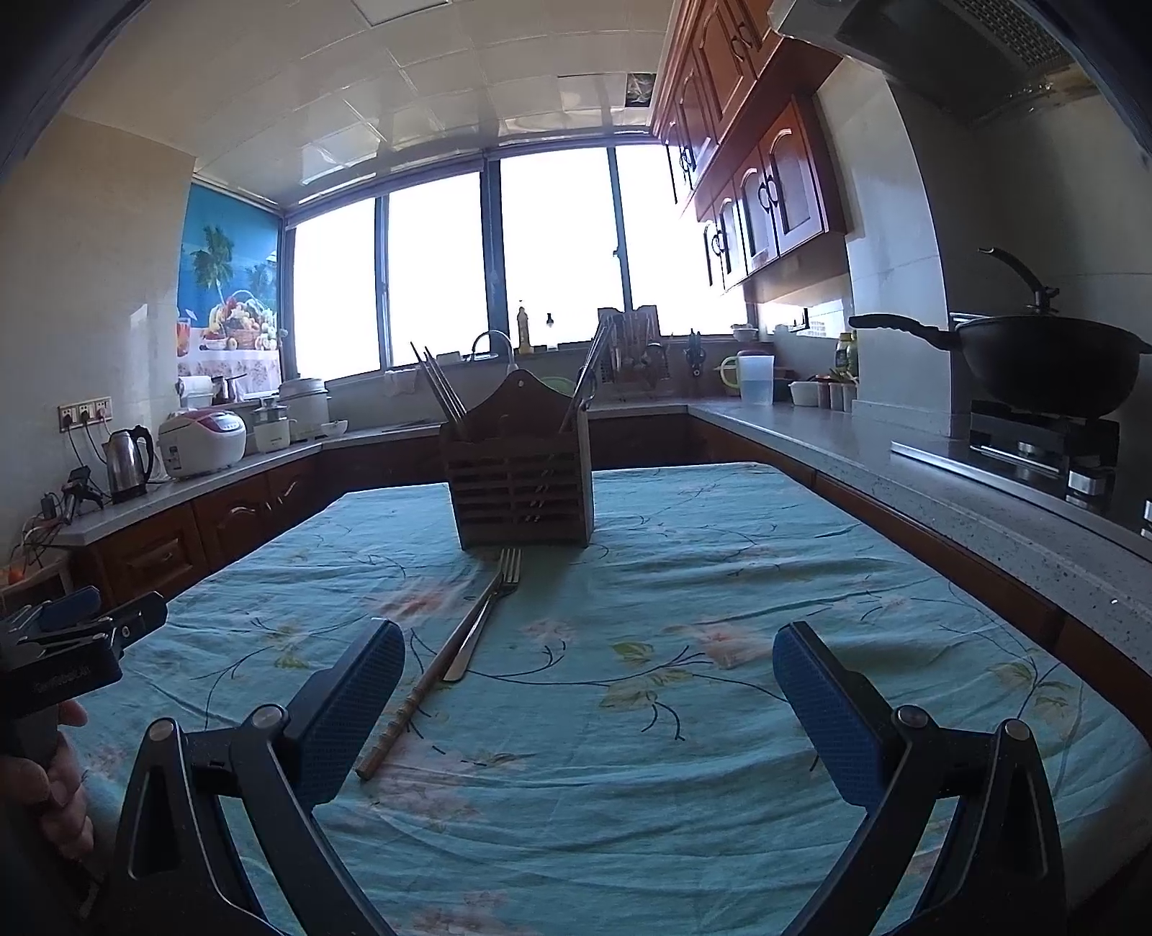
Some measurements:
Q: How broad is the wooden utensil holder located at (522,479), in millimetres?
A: Roughly 153 millimetres
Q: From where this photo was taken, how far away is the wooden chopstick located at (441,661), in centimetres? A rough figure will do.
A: Roughly 26 centimetres
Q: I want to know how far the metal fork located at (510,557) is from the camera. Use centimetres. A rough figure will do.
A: Roughly 43 centimetres
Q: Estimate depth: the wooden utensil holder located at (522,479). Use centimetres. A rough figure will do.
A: Roughly 44 centimetres
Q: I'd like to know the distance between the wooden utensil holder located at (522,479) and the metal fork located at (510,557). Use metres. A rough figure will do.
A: Roughly 0.08 metres
